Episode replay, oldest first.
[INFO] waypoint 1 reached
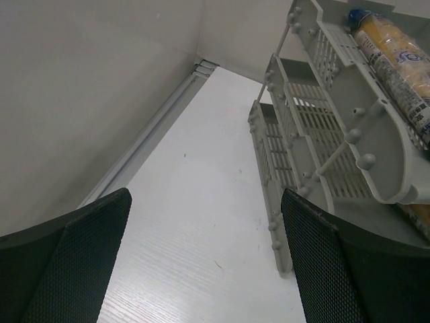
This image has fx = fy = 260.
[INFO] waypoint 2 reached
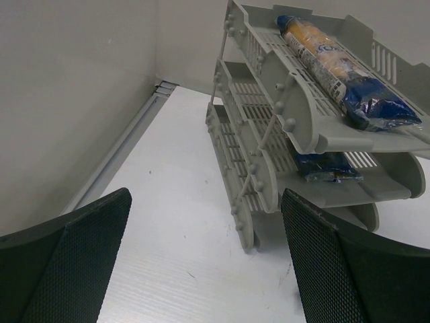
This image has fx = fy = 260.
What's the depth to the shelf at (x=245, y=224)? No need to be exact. 0.39 m
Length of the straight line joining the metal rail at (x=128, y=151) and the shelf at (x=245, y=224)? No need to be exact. 0.26 m
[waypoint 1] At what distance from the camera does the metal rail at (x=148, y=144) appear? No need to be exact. 0.48 m
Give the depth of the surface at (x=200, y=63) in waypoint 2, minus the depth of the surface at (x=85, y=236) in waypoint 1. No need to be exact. 0.54 m
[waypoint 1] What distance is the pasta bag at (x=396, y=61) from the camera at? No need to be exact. 0.20 m
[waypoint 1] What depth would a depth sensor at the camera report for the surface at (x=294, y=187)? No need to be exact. 0.40 m
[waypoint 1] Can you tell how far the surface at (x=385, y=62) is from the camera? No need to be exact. 0.21 m
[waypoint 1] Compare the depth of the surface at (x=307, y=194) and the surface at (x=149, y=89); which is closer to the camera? The surface at (x=307, y=194)
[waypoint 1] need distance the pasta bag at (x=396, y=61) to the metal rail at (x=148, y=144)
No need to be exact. 0.38 m
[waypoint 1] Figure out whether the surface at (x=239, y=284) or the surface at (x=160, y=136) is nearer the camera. The surface at (x=239, y=284)
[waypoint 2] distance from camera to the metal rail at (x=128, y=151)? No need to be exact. 0.50 m
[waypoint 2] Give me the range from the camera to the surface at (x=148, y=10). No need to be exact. 0.54 m
